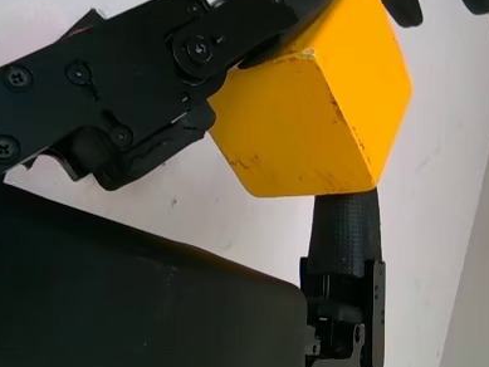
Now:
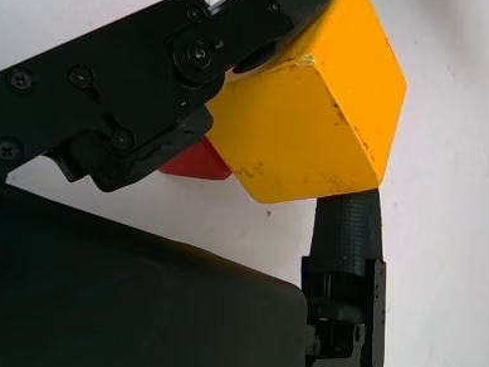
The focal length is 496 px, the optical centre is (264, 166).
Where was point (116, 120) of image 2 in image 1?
on the gripper
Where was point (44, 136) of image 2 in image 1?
on the gripper
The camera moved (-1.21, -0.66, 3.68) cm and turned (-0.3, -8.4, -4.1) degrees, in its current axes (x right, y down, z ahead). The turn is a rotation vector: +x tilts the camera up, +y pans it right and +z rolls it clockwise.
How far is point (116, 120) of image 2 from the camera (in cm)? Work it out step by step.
In image 1: it moves with the camera, so can't triangulate
Estimated depth ≈ 8.1 cm
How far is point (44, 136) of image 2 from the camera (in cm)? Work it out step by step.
In image 1: it moves with the camera, so can't triangulate
Estimated depth ≈ 7.4 cm
